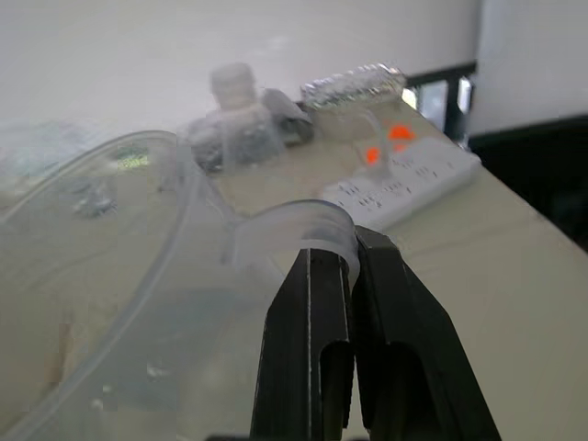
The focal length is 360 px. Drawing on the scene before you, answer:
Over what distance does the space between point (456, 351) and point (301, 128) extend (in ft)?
1.541

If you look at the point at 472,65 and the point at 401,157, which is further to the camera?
the point at 472,65

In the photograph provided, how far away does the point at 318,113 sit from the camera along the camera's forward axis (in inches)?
21.87

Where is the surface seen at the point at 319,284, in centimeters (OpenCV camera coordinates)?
(0.5, 1.2, 6.9)

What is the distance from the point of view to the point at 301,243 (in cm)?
8.1

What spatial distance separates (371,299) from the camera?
0.067m

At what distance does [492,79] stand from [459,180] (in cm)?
54.5

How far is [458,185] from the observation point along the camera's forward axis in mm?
409

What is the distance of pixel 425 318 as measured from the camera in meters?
0.065

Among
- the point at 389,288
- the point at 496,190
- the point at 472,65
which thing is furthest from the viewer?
the point at 472,65

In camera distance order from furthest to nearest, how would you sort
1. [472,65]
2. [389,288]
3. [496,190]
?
1. [472,65]
2. [496,190]
3. [389,288]

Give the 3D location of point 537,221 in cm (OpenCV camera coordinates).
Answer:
(25.0, 0.2, 36.5)

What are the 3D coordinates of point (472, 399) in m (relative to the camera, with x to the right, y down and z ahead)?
(0.028, 0.028, 0.055)

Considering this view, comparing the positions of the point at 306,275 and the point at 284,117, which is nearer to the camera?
the point at 306,275

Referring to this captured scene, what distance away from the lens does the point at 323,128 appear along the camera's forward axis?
1.830 feet

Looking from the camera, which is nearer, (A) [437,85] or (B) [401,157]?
(B) [401,157]

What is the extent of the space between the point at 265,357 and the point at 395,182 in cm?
38.6

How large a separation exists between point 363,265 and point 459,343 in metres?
0.023

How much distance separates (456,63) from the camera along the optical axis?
78.5cm

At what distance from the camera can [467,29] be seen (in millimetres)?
746

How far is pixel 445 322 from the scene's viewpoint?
0.065 m

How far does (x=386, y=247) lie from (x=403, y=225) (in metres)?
0.331

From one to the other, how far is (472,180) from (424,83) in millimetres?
460
